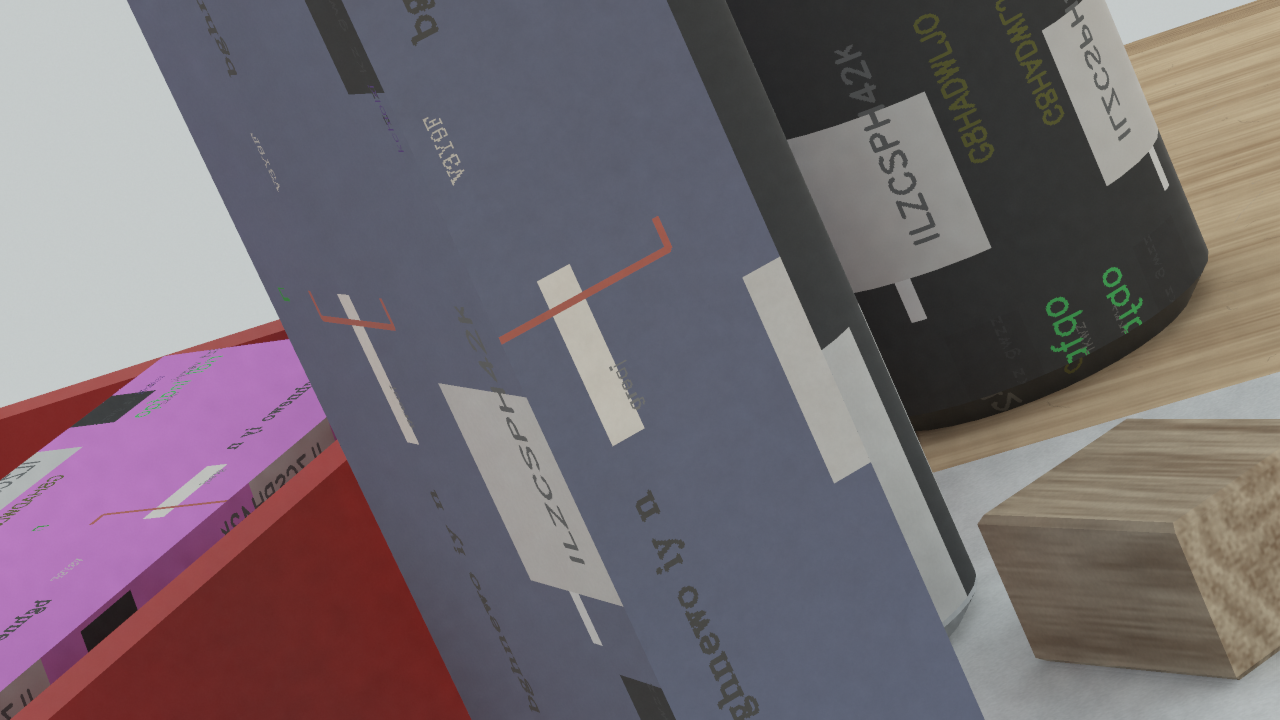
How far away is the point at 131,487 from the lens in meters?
0.637

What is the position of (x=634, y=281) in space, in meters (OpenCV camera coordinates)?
(-0.001, -0.010, 0.460)

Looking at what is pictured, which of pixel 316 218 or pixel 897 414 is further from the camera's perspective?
pixel 897 414

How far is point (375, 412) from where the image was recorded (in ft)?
1.695

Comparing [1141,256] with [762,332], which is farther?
[1141,256]

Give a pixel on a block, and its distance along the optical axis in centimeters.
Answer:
[1150,549], 55.2 centimeters

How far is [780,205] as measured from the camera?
0.603 metres

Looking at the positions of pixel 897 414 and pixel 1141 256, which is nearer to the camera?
pixel 897 414

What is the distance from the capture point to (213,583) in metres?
0.561

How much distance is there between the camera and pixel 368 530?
597 mm

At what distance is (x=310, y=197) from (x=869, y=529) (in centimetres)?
8.9

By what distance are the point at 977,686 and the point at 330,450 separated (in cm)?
11.5

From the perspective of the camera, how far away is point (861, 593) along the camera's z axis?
0.475 m

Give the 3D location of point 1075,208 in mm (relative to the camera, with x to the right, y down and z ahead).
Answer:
(87, -30, 722)

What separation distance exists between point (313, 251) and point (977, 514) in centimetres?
21.1

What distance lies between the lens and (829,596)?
0.473 m

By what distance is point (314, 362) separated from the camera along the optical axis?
0.532 metres
